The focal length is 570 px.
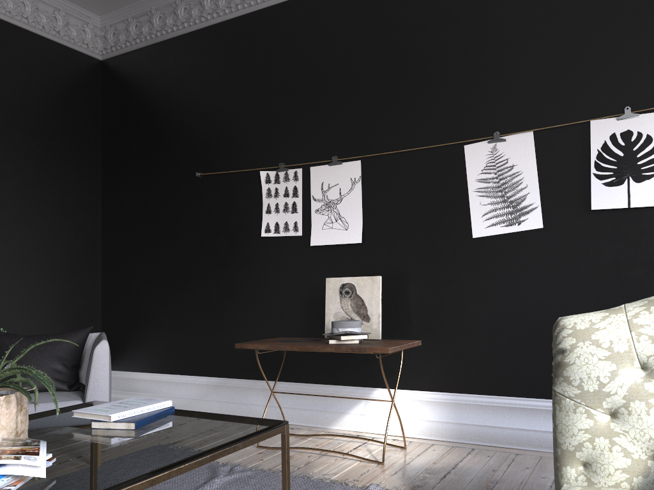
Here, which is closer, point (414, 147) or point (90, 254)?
point (414, 147)

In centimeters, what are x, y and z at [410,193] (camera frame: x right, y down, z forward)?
(61, -47, 417)

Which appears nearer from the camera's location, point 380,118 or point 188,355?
point 380,118

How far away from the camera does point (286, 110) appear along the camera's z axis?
4744 mm

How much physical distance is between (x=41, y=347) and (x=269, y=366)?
1776 mm

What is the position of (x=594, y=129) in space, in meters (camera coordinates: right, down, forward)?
(1.69, -0.80, 3.57)

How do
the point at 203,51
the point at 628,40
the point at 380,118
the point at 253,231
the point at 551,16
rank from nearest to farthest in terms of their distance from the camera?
1. the point at 628,40
2. the point at 551,16
3. the point at 380,118
4. the point at 253,231
5. the point at 203,51

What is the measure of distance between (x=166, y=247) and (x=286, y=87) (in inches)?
73.8

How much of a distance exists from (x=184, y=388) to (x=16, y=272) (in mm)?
1794

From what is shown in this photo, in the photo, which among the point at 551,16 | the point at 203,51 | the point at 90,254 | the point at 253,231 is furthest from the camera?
the point at 90,254

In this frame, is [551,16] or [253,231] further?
[253,231]

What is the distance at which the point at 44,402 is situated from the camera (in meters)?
3.29

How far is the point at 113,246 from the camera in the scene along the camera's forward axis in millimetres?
5697

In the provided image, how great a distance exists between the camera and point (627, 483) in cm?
174

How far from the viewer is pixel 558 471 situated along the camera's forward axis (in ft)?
6.15

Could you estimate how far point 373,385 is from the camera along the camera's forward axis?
13.9 ft

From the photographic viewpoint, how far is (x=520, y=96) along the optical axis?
3.82 m

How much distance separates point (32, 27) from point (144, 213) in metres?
1.96

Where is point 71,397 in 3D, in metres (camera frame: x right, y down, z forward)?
(-1.53, 0.85, 3.39)

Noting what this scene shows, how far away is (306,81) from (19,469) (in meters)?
3.87

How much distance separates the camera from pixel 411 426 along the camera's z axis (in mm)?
4048

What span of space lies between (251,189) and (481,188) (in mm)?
1976

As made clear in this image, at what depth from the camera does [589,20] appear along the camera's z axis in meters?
3.63
